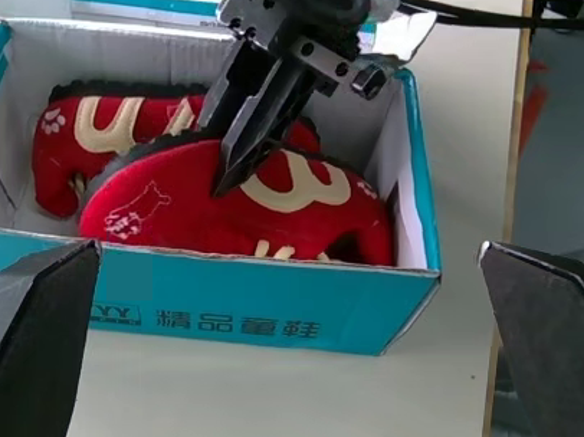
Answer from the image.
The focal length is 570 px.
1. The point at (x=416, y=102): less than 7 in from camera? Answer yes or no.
No.
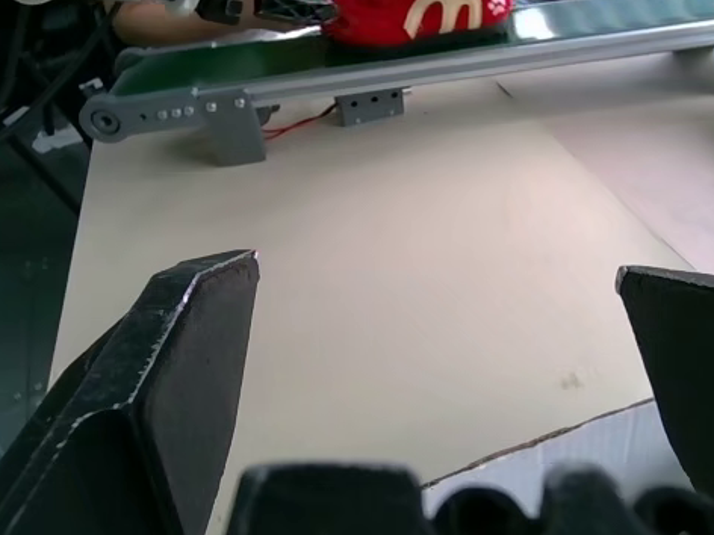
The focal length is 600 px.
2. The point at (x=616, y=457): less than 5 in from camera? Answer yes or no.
No.
